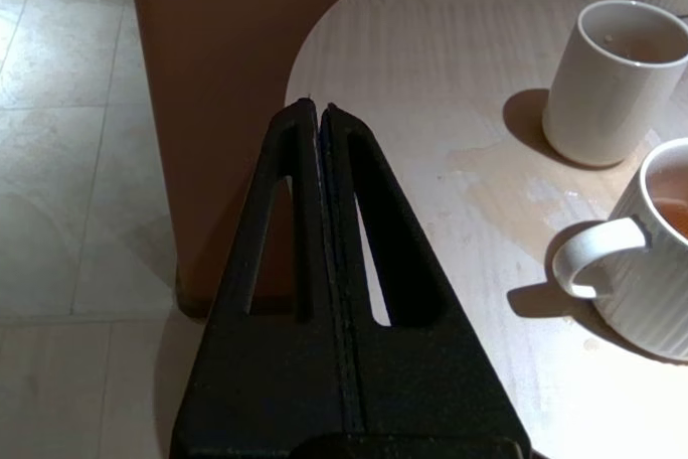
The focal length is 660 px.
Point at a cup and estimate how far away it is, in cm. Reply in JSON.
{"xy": [610, 85], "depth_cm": 41.0}
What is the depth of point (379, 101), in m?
0.515
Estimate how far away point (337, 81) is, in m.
0.530
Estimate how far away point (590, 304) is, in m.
0.376
